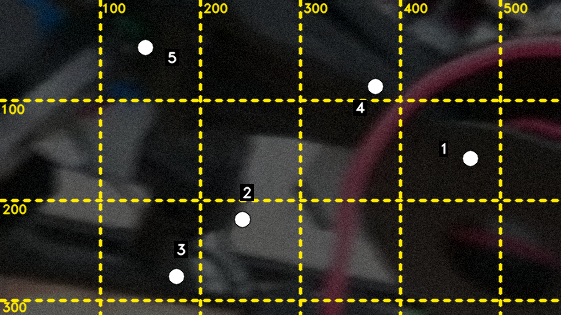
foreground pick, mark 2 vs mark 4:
Mark 4
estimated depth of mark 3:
601 millimeters
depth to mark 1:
152 millimeters
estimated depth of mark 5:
175 millimeters
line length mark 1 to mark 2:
634 millimeters
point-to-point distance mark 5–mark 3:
448 millimeters
